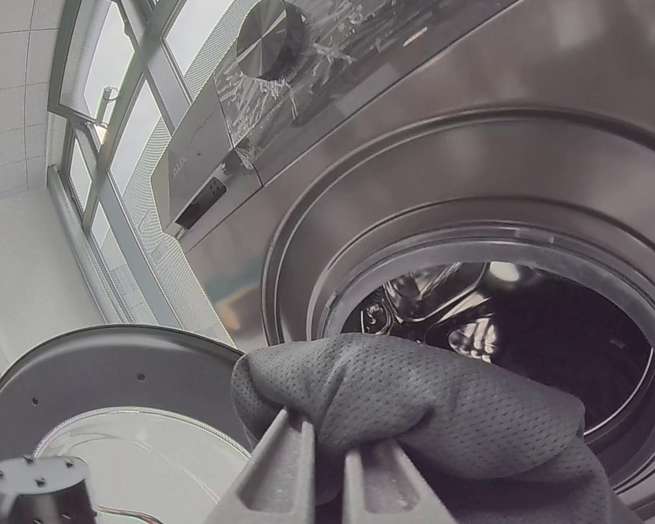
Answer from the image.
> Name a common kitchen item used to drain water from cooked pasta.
A colander
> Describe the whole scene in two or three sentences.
A gripper holds a bunched piece of dark grey mesh fabric in front of a front-loading washing machine with a silvery-grey body. The machine has a round knob and a shiny control panel, and its metal drum is visible inside. Behind it are framed windows and a pale wall, and the view is tilted.
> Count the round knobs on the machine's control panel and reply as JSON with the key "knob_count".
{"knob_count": 1}
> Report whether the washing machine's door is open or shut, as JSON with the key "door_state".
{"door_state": "open"}
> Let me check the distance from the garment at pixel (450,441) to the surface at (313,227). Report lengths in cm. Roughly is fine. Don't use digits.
twenty centimetres
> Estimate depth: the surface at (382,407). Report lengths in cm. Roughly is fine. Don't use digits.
seven centimetres
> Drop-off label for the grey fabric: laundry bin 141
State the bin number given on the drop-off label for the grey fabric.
Bin 141
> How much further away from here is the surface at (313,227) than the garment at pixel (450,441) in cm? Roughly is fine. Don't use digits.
eighteen centimetres
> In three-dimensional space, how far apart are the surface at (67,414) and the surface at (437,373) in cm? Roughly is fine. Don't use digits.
thirty-seven centimetres
